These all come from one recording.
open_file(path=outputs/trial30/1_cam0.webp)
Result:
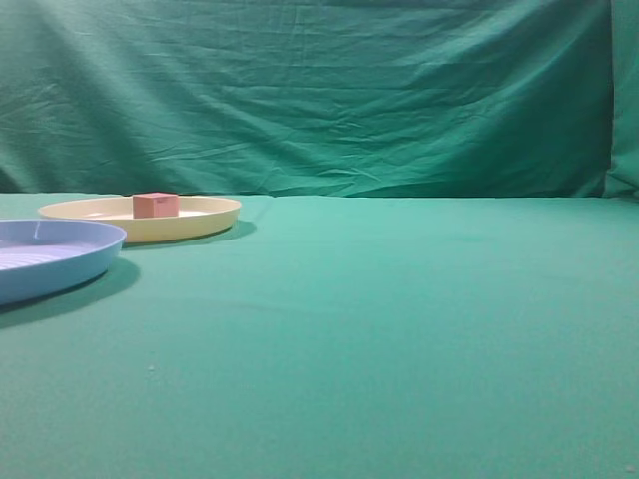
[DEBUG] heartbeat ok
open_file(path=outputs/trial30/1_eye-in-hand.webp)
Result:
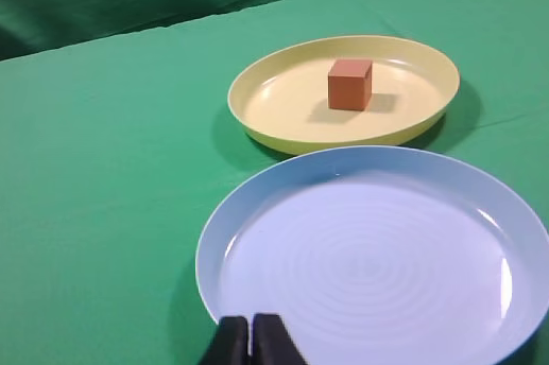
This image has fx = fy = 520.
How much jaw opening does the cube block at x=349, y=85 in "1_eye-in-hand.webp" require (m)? about 0.036 meters
